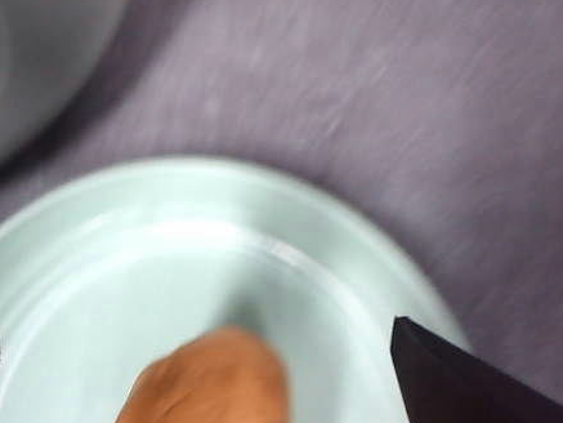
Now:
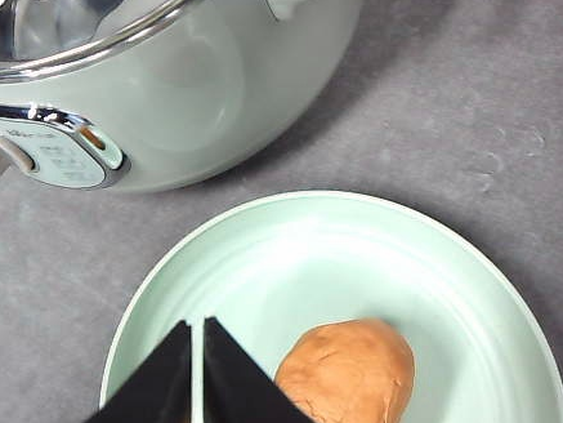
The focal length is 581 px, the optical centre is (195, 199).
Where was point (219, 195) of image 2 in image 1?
[8, 196]
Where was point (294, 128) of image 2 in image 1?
[94, 88]
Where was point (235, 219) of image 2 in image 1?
[28, 226]
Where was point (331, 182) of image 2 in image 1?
[152, 151]
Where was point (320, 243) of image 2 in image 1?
[148, 234]
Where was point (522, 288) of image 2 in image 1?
[396, 242]
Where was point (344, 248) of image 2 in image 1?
[180, 235]
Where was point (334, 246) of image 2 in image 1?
[167, 235]
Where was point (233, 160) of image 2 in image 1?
[11, 144]
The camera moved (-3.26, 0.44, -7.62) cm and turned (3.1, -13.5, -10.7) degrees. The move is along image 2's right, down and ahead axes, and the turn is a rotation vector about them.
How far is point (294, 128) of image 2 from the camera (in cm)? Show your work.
Same point in image 1: (94, 88)
Lens distortion: small
Corrected for the turn = (94, 88) rotated by (-3.1, 13.5, 10.7) degrees = (250, 117)
Shift in x = 250 - 294 = -44 px
Pixels from centre = 250 - 195 = 55 px
Depth = (focal length · move right - pixels from centre · move ahead) / shift = (581 · (-3.26) - 55 · (-7.62)) / (-44) = (-1894.06 - (-419.1)) / (-44) = -1474.96 / (-44) = 33.5 cm
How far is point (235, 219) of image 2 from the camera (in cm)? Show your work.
Same point in image 1: (28, 226)
Lens distortion: small
Corrected for the turn = (28, 226) rotated by (-3.1, 13.5, 10.7) degrees = (163, 238)
Shift in x = 163 - 235 = -72 px
Pixels from centre = 163 - 195 = -32 px
Depth = (focal length · move right - pixels from centre · move ahead) / shift = (581 · (-3.26) - (-32) · (-7.62)) / (-72) = (-1894.06 - 243.84) / (-72) = -2137.9 / (-72) = 29.7 cm
